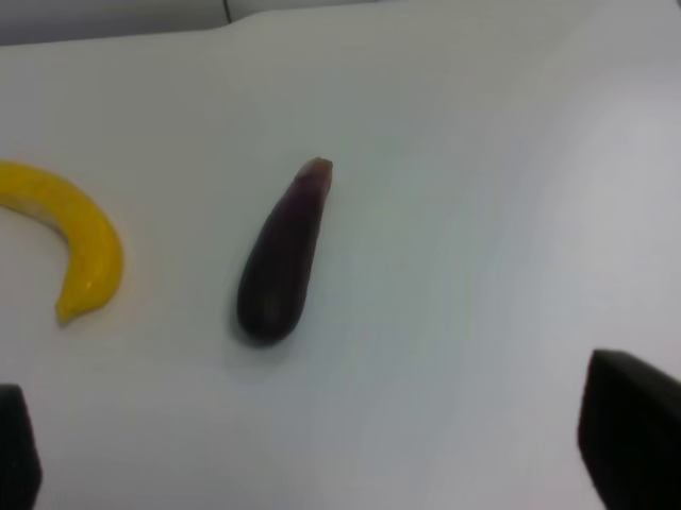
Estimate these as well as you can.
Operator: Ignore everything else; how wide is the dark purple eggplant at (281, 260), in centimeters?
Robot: 4cm
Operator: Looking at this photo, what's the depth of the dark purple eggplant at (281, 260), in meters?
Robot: 0.41m
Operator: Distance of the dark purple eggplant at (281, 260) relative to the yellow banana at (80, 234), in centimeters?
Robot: 14cm
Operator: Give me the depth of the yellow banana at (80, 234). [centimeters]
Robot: 45cm
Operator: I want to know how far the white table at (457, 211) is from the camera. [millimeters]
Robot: 476mm
